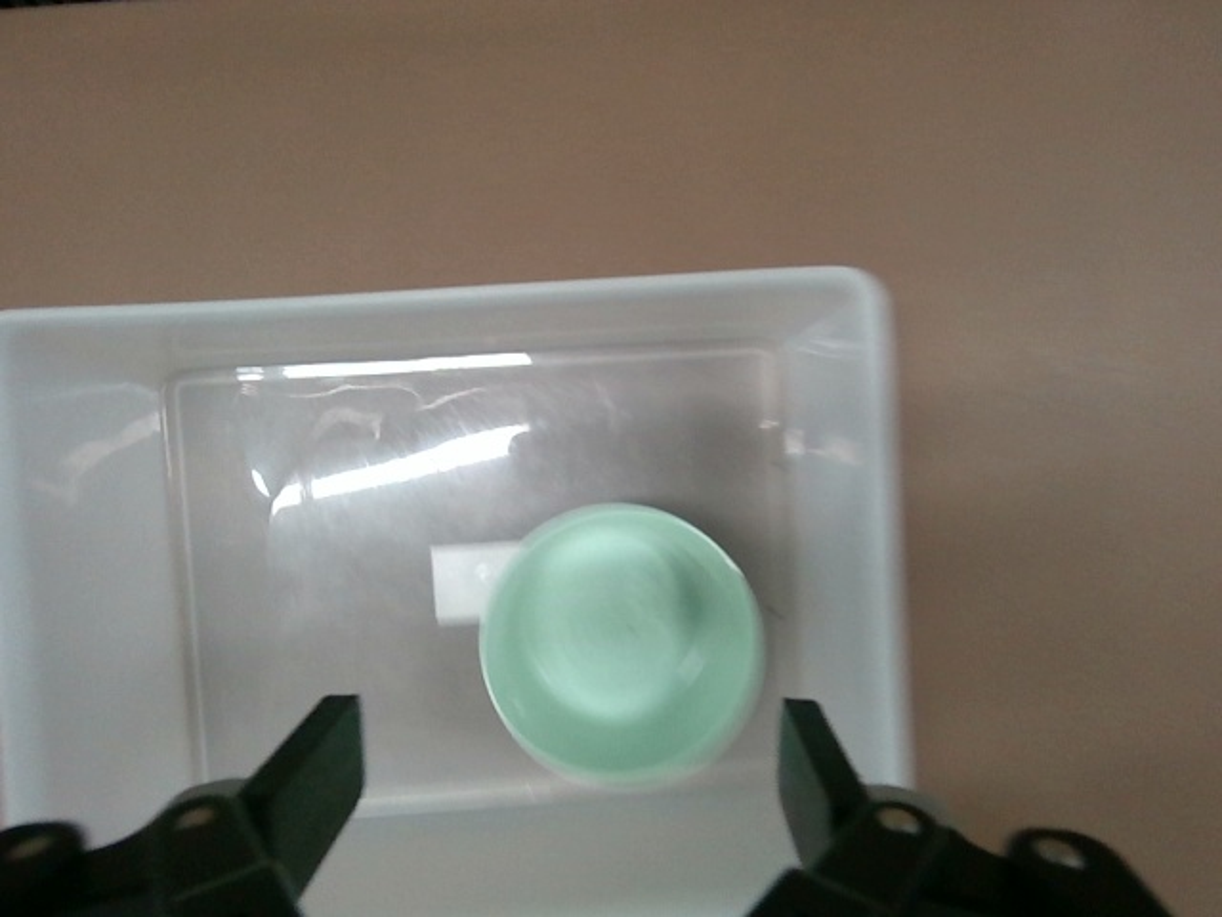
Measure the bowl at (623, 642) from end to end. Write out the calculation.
True size ≈ 13.5 cm
Edge pixels: (480, 644), (764, 644)
Apparent size = 764 - 480 = 284 px
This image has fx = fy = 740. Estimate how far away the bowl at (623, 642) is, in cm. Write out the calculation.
Distance = focal length · true size / apparent size = 740 · 13.5 / 284 = 35.2 cm
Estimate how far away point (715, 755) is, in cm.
37.0
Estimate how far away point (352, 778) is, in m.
0.147
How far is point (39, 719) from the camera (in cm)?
27.4
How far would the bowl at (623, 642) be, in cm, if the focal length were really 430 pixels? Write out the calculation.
Distance = focal length · true size / apparent size = 430 · 13.5 / 284 = 20.4 cm
